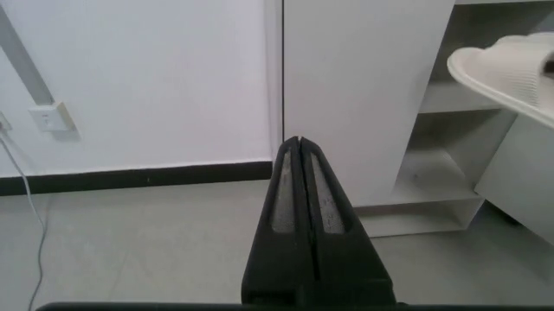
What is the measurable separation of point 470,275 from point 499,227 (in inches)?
7.98

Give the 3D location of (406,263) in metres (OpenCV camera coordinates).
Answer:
(0.338, 0.269, 0.713)

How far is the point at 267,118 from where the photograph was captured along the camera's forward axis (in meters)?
0.78

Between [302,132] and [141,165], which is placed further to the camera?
[141,165]

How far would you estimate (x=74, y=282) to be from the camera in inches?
26.67

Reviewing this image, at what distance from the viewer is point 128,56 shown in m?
0.66

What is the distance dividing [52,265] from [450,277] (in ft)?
3.29

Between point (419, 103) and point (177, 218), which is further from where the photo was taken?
point (177, 218)

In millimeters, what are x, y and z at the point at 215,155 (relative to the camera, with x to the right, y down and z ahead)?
(-176, -12, 835)

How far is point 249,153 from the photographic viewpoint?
2.780ft

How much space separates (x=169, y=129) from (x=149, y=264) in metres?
0.36

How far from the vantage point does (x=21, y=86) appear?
0.68 meters

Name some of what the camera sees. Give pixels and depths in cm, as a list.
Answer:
- cabinet [364,86]: 46.8 cm

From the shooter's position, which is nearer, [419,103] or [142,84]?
[419,103]

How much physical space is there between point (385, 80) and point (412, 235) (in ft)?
1.67

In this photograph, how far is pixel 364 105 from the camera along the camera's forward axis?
490mm

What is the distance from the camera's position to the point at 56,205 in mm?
837

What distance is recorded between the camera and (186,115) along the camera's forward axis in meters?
0.76
